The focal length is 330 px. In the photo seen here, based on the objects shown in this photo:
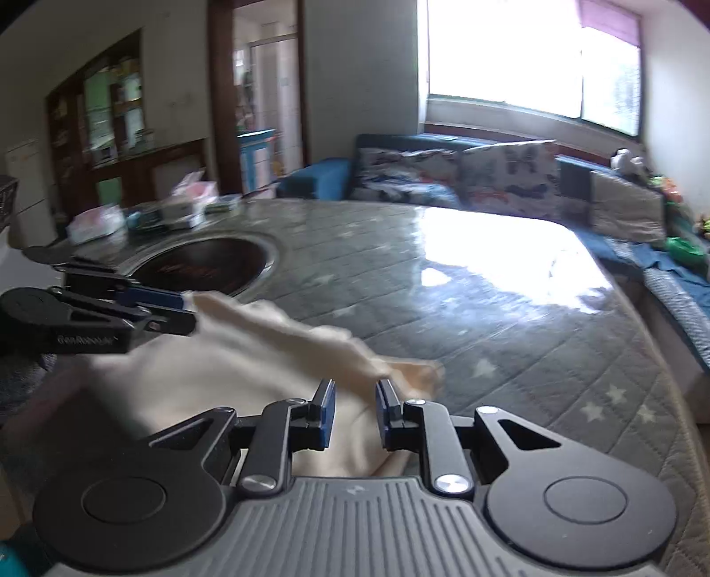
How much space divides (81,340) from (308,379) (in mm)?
152

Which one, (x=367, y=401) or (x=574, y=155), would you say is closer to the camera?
(x=367, y=401)

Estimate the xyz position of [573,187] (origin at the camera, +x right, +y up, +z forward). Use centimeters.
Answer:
(138.6, 76.0, 165.9)

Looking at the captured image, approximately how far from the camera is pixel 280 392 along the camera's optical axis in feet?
0.697

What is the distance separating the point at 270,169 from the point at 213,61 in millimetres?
1781

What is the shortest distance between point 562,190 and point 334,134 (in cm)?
156.2

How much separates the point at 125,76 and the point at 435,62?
3.002 meters

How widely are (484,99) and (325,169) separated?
1725mm

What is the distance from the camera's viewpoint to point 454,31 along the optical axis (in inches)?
76.32

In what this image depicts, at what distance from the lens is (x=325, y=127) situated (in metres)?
2.039

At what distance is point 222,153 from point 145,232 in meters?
2.164

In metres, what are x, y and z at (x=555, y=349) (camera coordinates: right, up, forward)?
(0.191, -0.039, 0.270)

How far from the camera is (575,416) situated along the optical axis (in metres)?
0.204

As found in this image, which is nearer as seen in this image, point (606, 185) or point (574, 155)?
point (606, 185)

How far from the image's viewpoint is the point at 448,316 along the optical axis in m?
0.318

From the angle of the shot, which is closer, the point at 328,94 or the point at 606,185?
the point at 606,185

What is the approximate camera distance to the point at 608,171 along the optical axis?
159.0cm

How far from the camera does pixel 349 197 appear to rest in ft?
5.938

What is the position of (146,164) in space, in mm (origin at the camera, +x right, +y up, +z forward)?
(-1527, 1052, 1896)

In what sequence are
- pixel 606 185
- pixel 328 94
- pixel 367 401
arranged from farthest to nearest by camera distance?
pixel 328 94, pixel 606 185, pixel 367 401

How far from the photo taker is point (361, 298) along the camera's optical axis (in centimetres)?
34.8

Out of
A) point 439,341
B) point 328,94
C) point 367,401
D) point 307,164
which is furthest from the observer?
point 307,164

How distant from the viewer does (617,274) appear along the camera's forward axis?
4.103 ft
